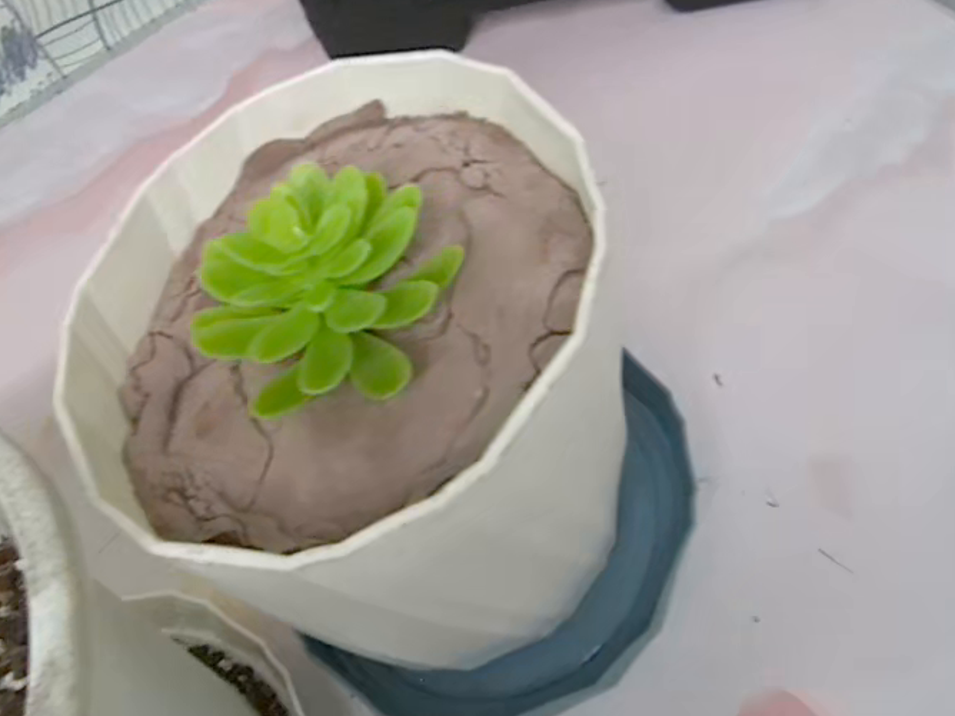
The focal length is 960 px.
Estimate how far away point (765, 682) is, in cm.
27.1
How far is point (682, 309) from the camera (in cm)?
34.3
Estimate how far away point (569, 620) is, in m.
0.286
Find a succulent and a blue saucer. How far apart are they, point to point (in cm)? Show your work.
Succulent: pixel (292, 272), depth: about 21.9 cm
Blue saucer: pixel (502, 695), depth: about 28.1 cm
Gap across the image: about 12.2 cm
Depth gap = 28.1 - 21.9 = 6.2 cm
Distance = sqrt(gap across the image^2 + depth gap^2) = sqrt(12.2^2 + 6.2^2) = 13.7 cm
